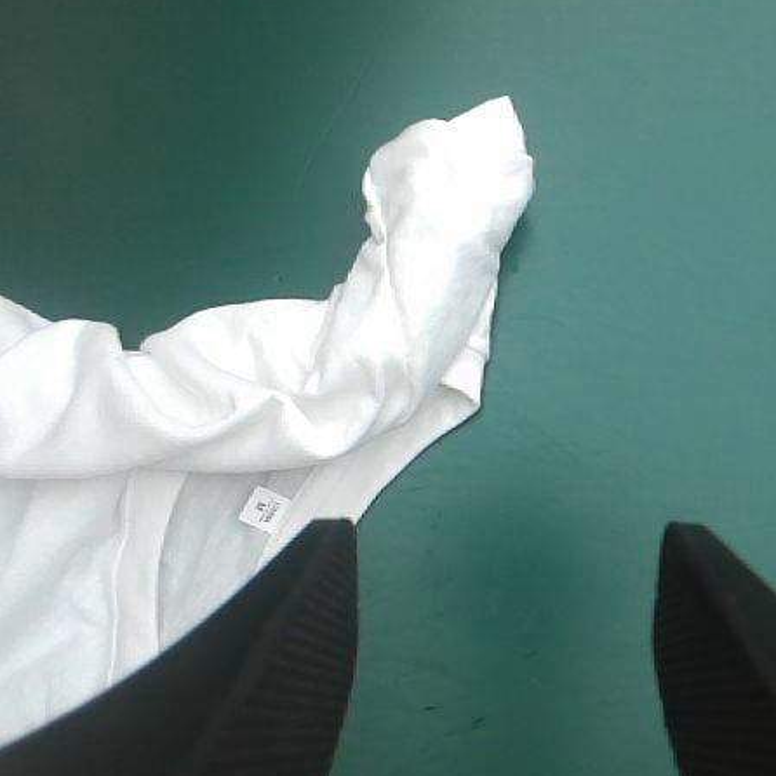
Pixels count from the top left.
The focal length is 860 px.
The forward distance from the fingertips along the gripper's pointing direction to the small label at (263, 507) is 7.6 in.
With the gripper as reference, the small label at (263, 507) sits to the left.
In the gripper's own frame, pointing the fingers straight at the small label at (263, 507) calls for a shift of 3.7 in to the left and 4.0 in down.
